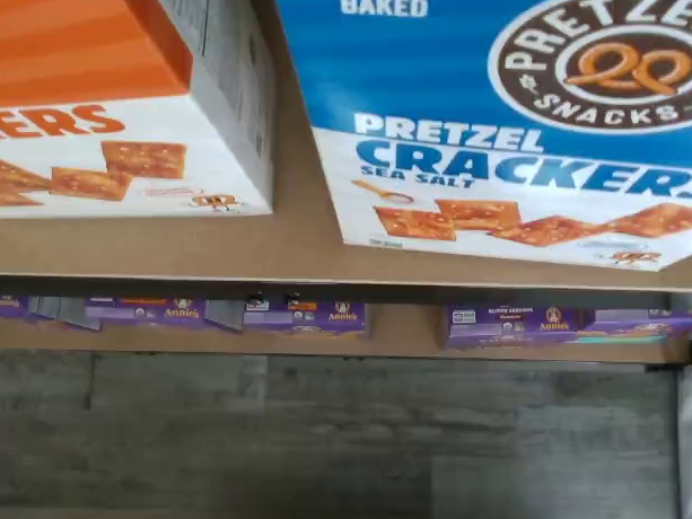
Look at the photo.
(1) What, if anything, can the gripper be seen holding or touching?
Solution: Nothing visible.
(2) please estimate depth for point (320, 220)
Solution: about 32.0 cm
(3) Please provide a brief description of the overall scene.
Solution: The photo shows a shelving unit stocked with packaged food. Large cracker boxes, one blue and white and one orange and white, stand on the upper shelf, while several purple boxes are arranged on a lower level. A grey, wood-patterned surface is visible at the bottom of the view.
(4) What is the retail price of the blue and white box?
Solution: The price of the box cannot be determined from this photo.
